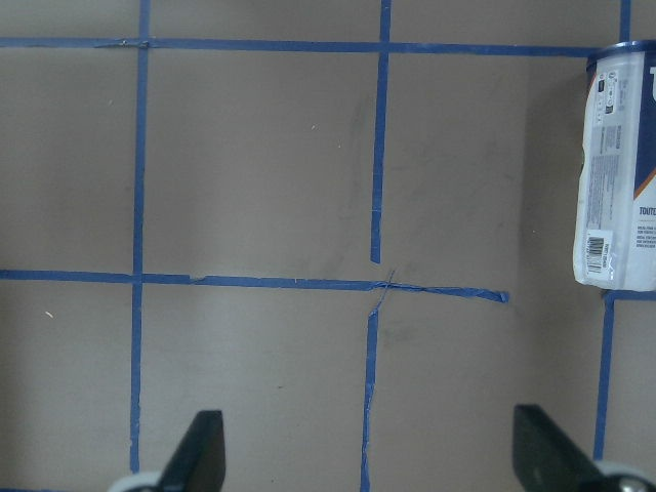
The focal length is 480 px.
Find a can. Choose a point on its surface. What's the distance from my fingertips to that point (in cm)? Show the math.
Where the fingertips would meet: at (365, 419), depth ≈ 16.0 cm
Can: at (616, 214), depth ≈ 40.7 cm
Ahead = object depth − fingertip depth = 40.7 − 16.0 = 24.7 cm
Right of the fingertips ≈ 23.4 cm
Down from the fingertips ≈ -8.6 cm
Distance = √(ahead² + right² + down²) = √(24.7² + 23.4² + (-8.6)²) = 35.1 cm
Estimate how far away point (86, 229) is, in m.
0.487
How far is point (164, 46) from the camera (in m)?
0.475
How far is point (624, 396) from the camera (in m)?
0.483
